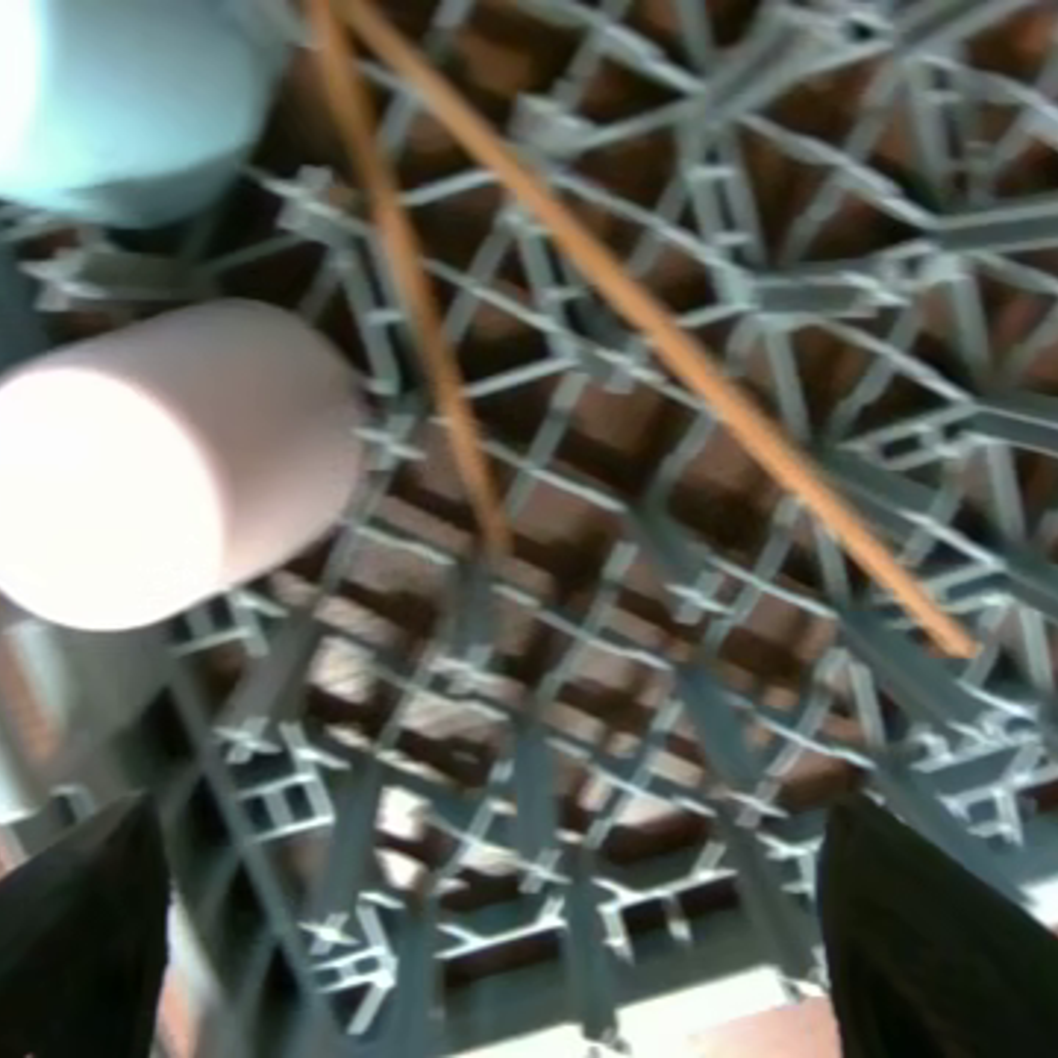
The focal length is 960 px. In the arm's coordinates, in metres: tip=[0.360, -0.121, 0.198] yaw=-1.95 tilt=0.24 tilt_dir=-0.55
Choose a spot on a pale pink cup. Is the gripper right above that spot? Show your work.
Pale pink cup: pixel (154, 459)
Going straight down, the gripper lands at: (484, 520)
Gap right in the picture ≈ -0.066 m
Gap up in the picture ≈ 0.030 m
Picture right, in the arm's axes = (cos(yaw), sin(yaw)) = (cos(-1.95), sin(-1.95)) = (-0.370, -0.929)
Picture up, in the arm's axes = (-sin(yaw), cos(yaw)) = (0.929, -0.370)
Move = gap right × picture right + gap up × picture up = -0.066 × (-0.370, -0.929) + 0.030 × (0.929, -0.370) = (0.052, 0.050) m
Target = tip + move = (0.360, -0.121) + (0.052, 0.050) = (0.412, -0.071) m
Length of the move = √(0.052² + 0.050²) = 0.072 m
Lined up (within 0.02 m)? 0.072 ≥ 0.02, so no
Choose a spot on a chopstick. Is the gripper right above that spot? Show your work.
Chopstick: pixel (351, 107)
Going straight down, the gripper lands at: (484, 520)
Gap right in the picture ≈ -0.036 m
Gap up in the picture ≈ 0.114 m
Picture right, in the arm's axes = (cos(yaw), sin(yaw)) = (cos(-1.95), sin(-1.95)) = (-0.370, -0.929)
Picture up, in the arm's axes = (-sin(yaw), cos(yaw)) = (0.929, -0.370)
Move = gap right × picture right + gap up × picture up = -0.036 × (-0.370, -0.929) + 0.114 × (0.929, -0.370) = (0.119, -0.009) m
Target = tip + move = (0.360, -0.121) + (0.119, -0.009) = (0.479, -0.130) m
Length of the move = √(0.119² + (-0.009)²) = 0.119 m
Lined up (within 0.02 m)? 0.119 ≥ 0.02, so no
